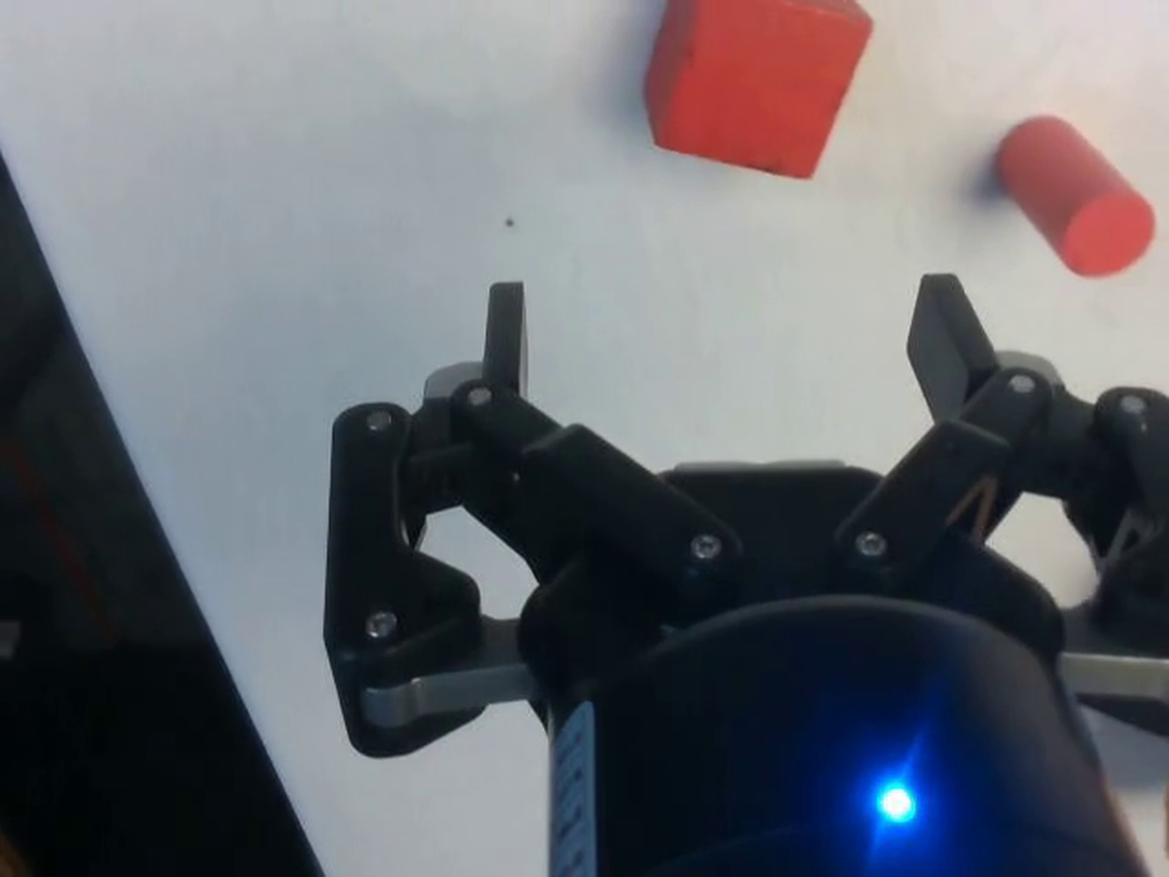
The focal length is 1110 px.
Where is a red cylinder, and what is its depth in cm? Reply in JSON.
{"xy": [1078, 200], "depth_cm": 33.8}
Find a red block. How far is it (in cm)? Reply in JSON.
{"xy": [749, 77], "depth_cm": 31.8}
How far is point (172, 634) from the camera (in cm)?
164.1
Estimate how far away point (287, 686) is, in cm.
54.0
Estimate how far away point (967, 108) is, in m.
0.38
